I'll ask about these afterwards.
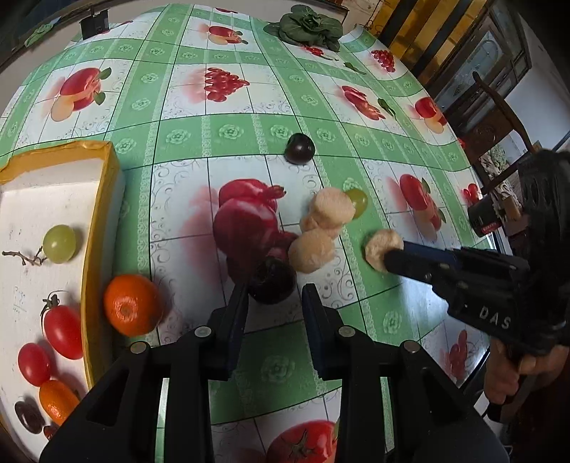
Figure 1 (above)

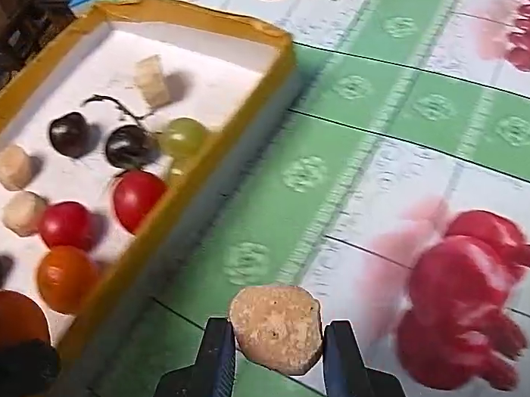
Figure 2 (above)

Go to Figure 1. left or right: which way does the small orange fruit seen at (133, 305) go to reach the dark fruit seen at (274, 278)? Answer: right
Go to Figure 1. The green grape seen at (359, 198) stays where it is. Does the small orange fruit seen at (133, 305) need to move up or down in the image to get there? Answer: up
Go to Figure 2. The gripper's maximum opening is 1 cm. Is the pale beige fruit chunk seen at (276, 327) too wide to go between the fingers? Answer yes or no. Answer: yes
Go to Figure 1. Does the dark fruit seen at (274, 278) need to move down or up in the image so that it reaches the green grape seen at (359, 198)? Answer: up
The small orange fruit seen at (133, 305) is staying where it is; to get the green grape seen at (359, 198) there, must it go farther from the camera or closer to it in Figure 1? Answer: closer
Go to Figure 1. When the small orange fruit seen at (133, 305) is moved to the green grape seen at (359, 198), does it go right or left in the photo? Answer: right
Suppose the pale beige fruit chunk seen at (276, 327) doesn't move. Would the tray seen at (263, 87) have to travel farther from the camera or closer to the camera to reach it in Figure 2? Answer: closer
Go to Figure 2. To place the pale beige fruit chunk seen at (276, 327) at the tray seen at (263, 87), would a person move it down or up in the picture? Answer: up
